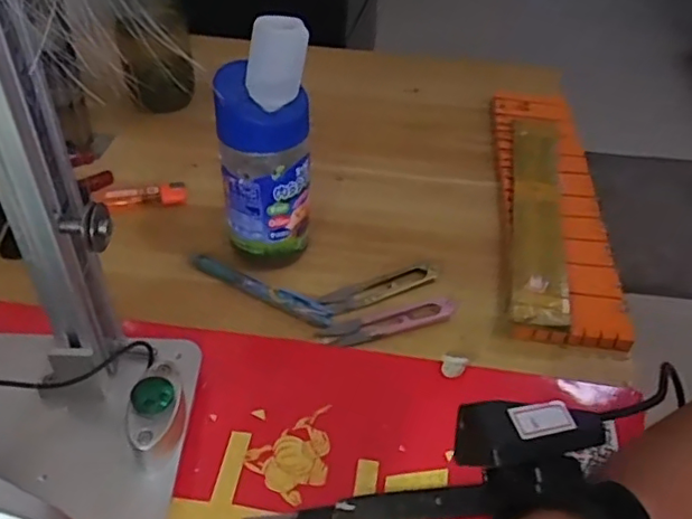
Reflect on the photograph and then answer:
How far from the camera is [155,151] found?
638 millimetres

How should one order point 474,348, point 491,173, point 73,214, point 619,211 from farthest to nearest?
point 619,211 > point 491,173 > point 474,348 > point 73,214

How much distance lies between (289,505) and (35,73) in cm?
43.6

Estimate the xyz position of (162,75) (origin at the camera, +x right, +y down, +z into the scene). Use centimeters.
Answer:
(-18.9, -19.1, 67.5)

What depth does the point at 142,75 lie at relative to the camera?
2.187 feet

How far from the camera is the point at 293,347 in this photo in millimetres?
457

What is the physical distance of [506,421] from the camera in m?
0.30

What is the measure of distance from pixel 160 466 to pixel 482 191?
1.219ft

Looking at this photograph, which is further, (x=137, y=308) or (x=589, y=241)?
(x=589, y=241)

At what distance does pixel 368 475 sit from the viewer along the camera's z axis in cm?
38.8

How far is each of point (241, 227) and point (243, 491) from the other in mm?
194

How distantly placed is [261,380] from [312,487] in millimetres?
81

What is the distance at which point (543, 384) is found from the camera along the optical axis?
44.2cm

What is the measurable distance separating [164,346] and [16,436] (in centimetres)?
9.8

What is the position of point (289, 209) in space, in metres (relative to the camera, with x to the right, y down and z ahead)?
(-0.041, -0.037, 0.479)

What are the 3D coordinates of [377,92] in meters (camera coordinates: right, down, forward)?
(0.035, -0.182, 0.711)

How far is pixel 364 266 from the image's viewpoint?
0.52 m

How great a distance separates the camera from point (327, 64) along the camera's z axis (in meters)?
0.75

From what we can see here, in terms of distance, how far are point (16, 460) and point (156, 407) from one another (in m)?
0.09

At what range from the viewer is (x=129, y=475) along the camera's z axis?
1.185 ft

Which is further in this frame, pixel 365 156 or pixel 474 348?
pixel 365 156

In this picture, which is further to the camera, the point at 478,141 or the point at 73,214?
the point at 478,141

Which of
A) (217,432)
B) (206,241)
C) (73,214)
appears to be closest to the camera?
(73,214)
